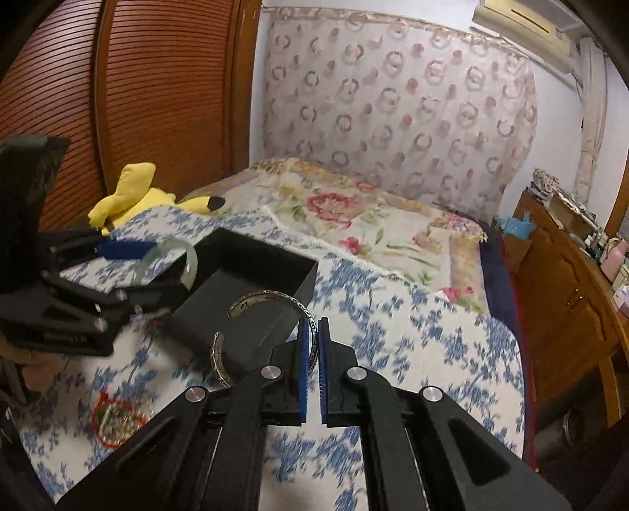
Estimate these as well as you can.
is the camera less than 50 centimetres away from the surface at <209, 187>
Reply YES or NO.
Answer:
NO
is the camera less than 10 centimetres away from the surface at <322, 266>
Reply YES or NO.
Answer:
NO
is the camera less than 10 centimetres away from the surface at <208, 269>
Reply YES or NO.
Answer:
NO
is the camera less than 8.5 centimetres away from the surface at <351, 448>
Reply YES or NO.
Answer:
NO
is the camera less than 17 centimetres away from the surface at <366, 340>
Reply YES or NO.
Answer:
NO
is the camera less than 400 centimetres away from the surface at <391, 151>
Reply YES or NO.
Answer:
YES
